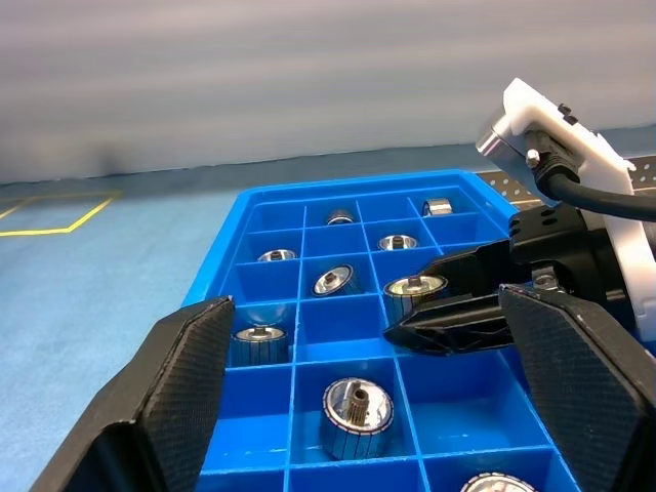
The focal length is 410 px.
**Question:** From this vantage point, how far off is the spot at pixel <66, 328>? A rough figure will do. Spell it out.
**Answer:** three hundred twenty millimetres

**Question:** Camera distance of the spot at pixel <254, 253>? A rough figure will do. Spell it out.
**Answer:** three hundred forty-three millimetres

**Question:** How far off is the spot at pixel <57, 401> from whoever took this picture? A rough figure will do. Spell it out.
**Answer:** two hundred fifty-one millimetres

